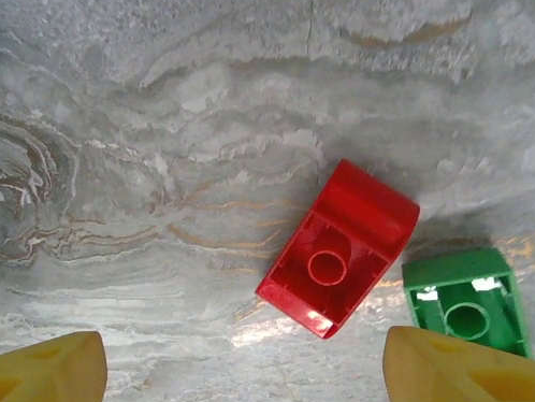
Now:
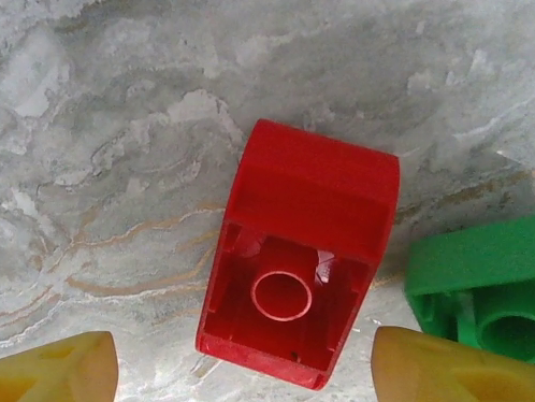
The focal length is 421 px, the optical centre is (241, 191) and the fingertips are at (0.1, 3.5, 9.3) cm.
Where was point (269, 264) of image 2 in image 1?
[326, 246]
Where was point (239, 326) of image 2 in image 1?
[292, 280]
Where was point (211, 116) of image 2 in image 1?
[310, 147]
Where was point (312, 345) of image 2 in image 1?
[333, 305]
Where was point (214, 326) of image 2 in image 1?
[277, 276]
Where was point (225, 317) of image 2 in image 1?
[284, 273]
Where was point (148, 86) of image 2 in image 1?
[276, 117]
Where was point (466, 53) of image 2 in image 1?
[478, 157]
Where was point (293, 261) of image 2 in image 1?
[341, 249]
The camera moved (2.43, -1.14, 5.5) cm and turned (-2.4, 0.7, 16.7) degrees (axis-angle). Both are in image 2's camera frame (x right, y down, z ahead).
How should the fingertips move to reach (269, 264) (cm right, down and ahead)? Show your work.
Same point in image 1: (326, 246)
Lens distortion: small
Corrected for the turn = (326, 246) rotated by (2.4, -0.7, -16.7) degrees = (330, 202)
Shift in y = 202 - 264 = -62 px
Pixels from centre = 202 - 191 = 11 px
Depth = (focal length × move down - pixels from centre × move ahead) / shift = (421 × (-1.14) - 11 × 5.5) / (-62) = (-479.94 - 60.5) / (-62) = -540.44 / (-62) = 8.7 cm
Right of the camera = (x - centre x) × depth / focal length = (269 - 241) × 8.7 / 421 = 0.6 cm
Down from the camera = (y - centre y) × depth / focal length = (264 - 191) × 8.7 / 421 = 1.5 cm
Offset = (right, down, depth) - fingertips = (0.6, 1.5, 8.7) - (0.1, 3.5, 9.3) = (0.5, -2.0, -0.6) cm
Is that point where the fingertips would close? no
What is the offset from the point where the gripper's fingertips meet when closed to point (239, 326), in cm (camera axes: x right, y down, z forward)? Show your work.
Same point in image 1: (292, 280)
Lens distortion: small
Corrected for the turn = (292, 280) rotated by (2.4, -0.7, -16.7) degrees = (307, 244)
Shift in y = 244 - 326 = -82 px
Pixels from centre = 244 - 191 = 53 px
Depth = (focal length × move down - pixels from centre × move ahead) / shift = (421 × (-1.14) - 53 × 5.5) / (-82) = (-479.94 - 291.5) / (-82) = -771.44 / (-82) = 9.4 cm
Right of the camera = (x - centre x) × depth / focal length = (239 - 241) × 9.4 / 421 = 0.0 cm
Down from the camera = (y - centre y) × depth / focal length = (326 - 191) × 9.4 / 421 = 3.0 cm
Offset = (right, down, depth) - fingertips = (0.0, 3.0, 9.4) - (0.1, 3.5, 9.3) = (-0.1, -0.5, 0.1) cm
Is that point where the fingertips would close? yes
